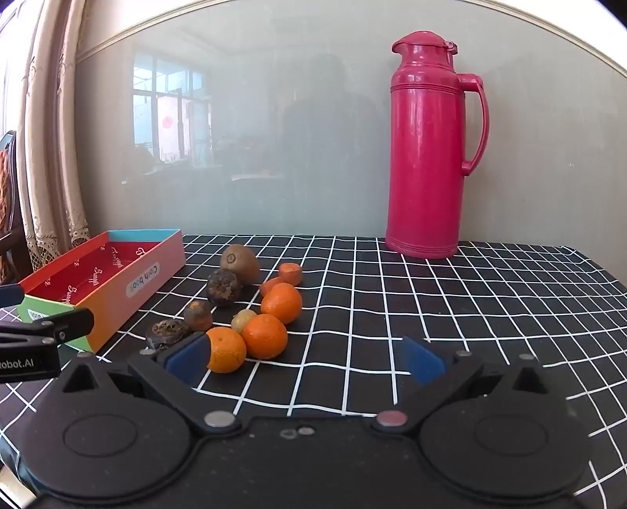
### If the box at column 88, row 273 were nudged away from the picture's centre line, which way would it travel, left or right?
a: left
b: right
a: left

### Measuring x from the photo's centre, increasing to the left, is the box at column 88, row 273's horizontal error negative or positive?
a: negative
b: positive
b: positive

